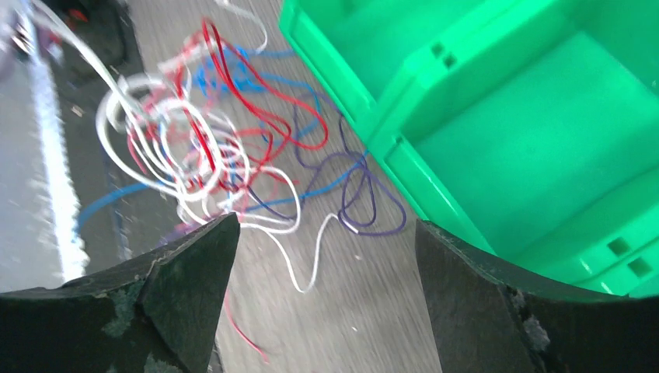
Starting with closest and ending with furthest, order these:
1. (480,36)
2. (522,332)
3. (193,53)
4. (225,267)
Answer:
(522,332), (225,267), (480,36), (193,53)

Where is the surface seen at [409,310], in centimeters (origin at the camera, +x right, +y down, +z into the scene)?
(5.3, 8.4, 22.9)

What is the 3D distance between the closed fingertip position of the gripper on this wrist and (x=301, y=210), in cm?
11.3

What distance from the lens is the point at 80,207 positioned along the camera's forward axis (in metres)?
0.309

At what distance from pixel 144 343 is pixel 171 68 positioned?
30.1 cm

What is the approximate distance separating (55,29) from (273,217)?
0.321m

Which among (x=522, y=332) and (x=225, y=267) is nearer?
(x=522, y=332)

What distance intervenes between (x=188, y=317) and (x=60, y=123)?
34.3 cm

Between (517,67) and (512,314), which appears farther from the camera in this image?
(517,67)

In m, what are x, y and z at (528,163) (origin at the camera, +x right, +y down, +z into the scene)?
(0.132, -0.016, 0.223)

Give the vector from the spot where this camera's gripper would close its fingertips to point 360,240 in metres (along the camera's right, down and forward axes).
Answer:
(0.025, 0.022, 0.096)

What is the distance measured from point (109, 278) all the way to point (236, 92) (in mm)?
241

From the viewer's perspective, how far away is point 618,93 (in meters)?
0.218

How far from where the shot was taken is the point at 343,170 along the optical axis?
25.8cm

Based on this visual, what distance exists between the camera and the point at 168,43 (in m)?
0.322

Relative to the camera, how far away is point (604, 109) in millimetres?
218

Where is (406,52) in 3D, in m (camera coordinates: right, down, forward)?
(0.058, -0.105, 0.259)

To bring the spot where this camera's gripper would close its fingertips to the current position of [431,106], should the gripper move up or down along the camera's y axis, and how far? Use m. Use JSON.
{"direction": "up", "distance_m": 0.064}

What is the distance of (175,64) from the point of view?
31.5 cm

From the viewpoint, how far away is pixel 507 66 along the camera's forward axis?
211mm

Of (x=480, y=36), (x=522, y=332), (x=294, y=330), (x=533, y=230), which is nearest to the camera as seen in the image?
(x=522, y=332)

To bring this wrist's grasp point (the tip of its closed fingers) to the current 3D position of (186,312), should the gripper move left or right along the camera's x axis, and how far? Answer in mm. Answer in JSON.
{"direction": "left", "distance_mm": 40}

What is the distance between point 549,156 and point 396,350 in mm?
165

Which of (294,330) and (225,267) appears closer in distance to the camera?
(225,267)

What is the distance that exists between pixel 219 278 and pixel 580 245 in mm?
159

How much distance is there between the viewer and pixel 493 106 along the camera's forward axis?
0.769 ft

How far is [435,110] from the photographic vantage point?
0.204 metres
